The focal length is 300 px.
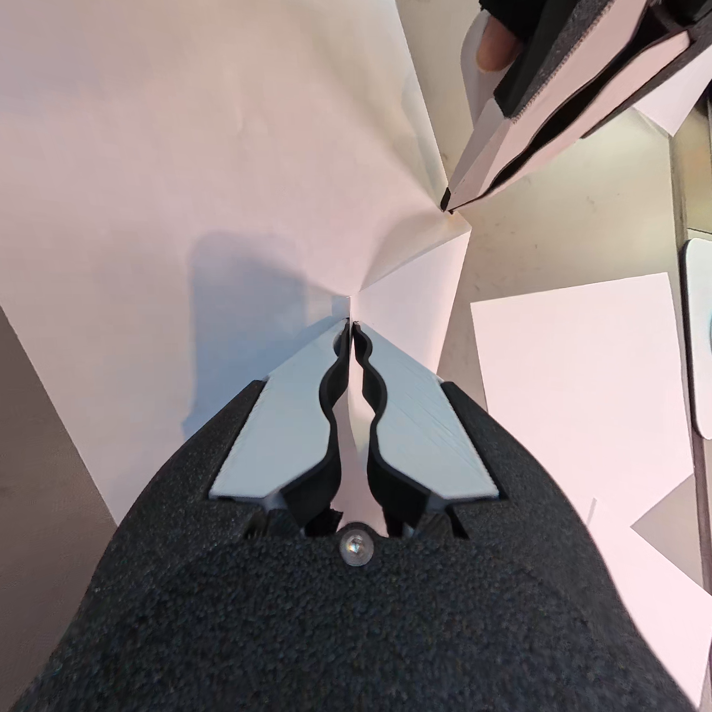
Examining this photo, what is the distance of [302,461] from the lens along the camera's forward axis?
7.1 cm

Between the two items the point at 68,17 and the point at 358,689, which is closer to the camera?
the point at 358,689

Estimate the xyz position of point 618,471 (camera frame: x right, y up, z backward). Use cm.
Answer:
(22.9, -10.0, -26.0)

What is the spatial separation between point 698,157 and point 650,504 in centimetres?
40.1

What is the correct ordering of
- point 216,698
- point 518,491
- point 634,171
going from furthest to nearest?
point 634,171
point 518,491
point 216,698

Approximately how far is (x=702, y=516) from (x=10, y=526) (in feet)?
1.839

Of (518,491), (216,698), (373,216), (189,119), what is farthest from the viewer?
(373,216)

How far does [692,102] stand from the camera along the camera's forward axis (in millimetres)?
302

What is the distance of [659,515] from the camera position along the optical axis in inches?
11.37

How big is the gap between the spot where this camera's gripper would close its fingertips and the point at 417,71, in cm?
16.2

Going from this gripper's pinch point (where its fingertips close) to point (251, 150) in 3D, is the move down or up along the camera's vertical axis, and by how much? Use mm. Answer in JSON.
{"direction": "up", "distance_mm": 80}

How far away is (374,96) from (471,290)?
12.3cm

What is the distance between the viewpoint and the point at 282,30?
0.475ft

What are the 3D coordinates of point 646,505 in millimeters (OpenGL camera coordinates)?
(271, -139, -278)

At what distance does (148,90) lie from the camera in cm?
12.1

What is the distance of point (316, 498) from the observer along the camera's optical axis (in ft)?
0.235

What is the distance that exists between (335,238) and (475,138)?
0.257 ft

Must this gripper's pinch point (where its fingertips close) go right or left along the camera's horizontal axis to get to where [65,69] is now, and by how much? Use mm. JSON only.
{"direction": "left", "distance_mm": 107}

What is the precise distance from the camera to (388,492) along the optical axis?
0.072 metres

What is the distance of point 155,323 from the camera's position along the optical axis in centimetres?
12.0

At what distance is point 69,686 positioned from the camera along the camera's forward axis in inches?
1.56

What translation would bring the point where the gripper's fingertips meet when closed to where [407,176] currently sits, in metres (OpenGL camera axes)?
(0.030, 0.090, -0.022)

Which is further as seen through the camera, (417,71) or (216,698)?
(417,71)

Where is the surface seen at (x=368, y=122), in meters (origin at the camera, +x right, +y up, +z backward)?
(0.007, 0.128, -0.164)

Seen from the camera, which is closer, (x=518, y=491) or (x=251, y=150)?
(x=518, y=491)

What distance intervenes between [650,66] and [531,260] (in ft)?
0.365

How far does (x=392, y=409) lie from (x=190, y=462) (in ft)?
0.174
